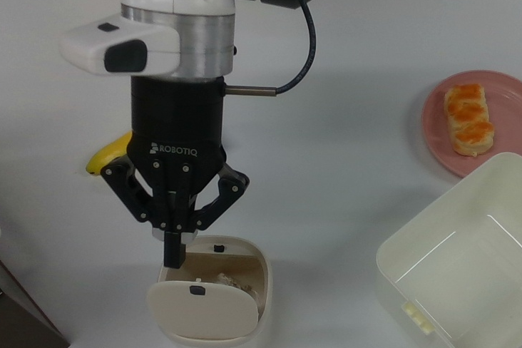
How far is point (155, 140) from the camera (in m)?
0.510
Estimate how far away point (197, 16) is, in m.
0.469
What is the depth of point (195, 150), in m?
0.537
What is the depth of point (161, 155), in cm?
54.1
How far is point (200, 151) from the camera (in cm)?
53.7
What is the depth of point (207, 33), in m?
0.479
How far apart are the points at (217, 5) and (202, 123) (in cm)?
9.3
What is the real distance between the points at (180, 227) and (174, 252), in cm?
2.7
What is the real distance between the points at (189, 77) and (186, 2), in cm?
5.9
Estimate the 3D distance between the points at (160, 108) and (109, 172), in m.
0.089
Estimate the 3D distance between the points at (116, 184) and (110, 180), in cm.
0.6
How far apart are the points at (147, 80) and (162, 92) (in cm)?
2.8
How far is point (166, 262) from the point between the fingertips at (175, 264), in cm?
1.3
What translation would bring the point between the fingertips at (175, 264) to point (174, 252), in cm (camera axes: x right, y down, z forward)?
0.3, -1.2, -1.7
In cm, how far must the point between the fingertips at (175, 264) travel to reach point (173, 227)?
3.8
